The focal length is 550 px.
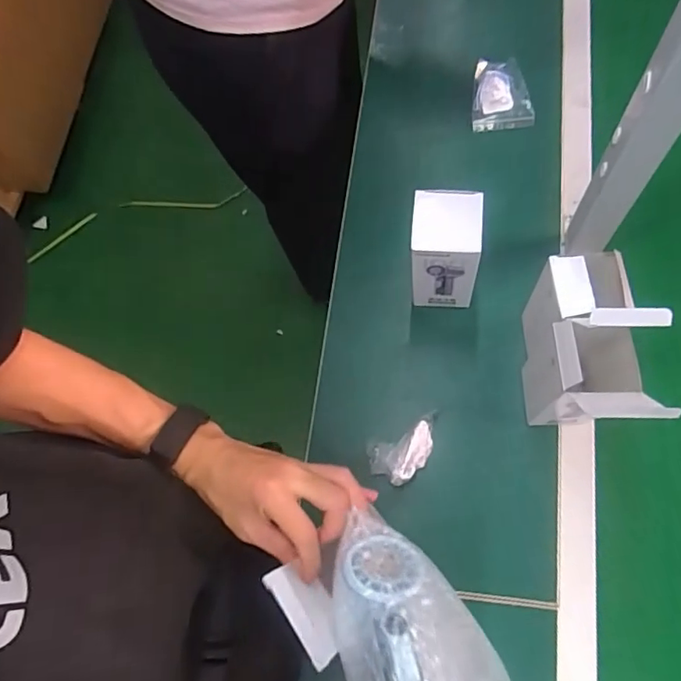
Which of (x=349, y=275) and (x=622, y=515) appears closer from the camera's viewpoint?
(x=622, y=515)

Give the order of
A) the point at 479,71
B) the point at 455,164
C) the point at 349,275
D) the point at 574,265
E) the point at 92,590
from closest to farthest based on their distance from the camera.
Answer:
the point at 92,590 → the point at 574,265 → the point at 479,71 → the point at 455,164 → the point at 349,275

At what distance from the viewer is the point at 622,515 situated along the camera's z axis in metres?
0.731

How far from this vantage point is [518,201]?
974 millimetres

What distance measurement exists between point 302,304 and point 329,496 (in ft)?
3.648

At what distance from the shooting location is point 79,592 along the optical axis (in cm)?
28.7

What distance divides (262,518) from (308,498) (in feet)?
0.121

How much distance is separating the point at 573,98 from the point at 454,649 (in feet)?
2.678

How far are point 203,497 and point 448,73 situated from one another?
0.796 m

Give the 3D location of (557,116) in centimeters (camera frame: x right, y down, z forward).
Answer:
(35.5, -36.5, 86.2)

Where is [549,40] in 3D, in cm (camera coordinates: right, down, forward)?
(34.3, -49.0, 86.3)

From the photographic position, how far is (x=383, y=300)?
43.03 inches

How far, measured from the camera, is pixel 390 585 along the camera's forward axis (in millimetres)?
368

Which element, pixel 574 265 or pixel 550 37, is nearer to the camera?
pixel 574 265

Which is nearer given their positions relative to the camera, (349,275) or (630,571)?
(630,571)

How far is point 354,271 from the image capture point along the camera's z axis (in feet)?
3.610

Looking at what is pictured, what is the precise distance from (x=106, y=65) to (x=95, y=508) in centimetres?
161.5

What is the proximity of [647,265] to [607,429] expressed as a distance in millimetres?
239

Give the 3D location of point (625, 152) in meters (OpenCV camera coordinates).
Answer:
(0.278, -0.183, 0.509)

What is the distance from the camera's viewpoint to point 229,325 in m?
1.508

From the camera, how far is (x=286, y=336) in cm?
148.6

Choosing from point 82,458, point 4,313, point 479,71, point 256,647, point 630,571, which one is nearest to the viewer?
point 82,458

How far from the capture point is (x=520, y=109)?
778mm
